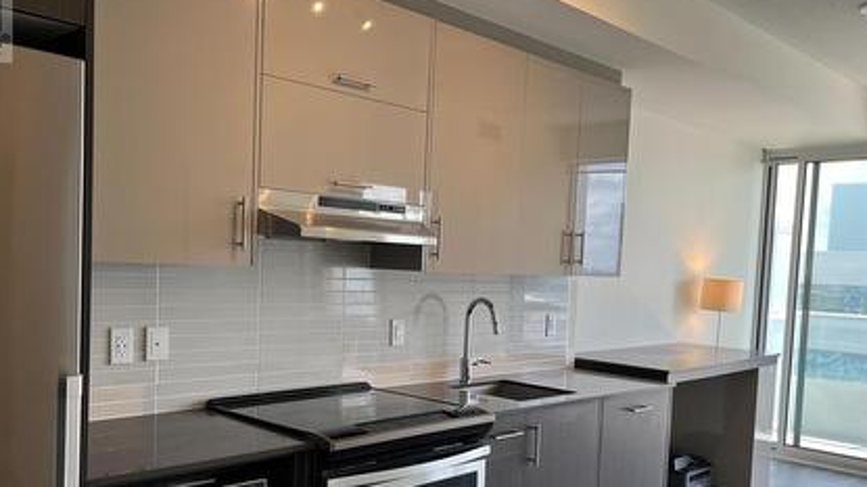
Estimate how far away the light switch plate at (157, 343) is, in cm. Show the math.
Edge pixels: (157, 326), (157, 361)
True span ~ 11.4 cm
Span in the image = 361 - 326 = 35 px
Focal length ~ 780 px
Distance from the camera = focal length * true span / span in the image = 780 * 11.4 / 35 = 254.1 cm
